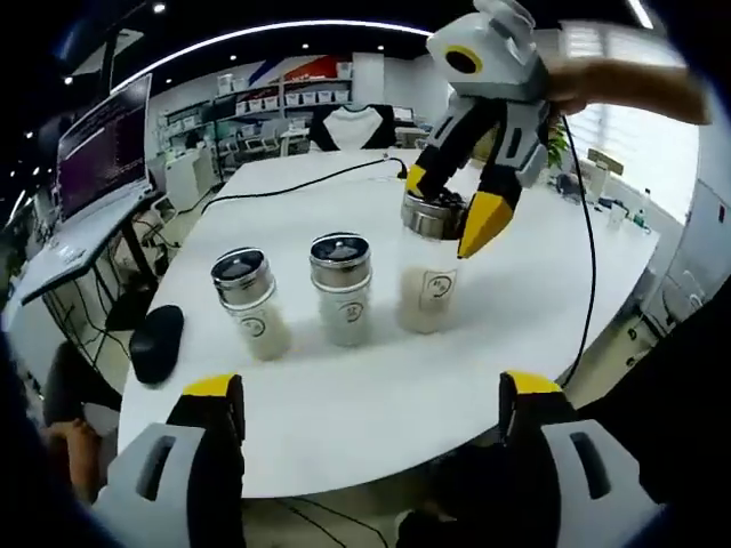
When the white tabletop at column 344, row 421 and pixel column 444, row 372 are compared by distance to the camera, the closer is the white tabletop at column 344, row 421.
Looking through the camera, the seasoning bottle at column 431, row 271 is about 181 millimetres away.
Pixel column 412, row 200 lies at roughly 161 millimetres from the camera.
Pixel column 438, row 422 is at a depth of 150 millimetres.
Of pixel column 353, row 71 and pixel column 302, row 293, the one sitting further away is pixel column 353, row 71.
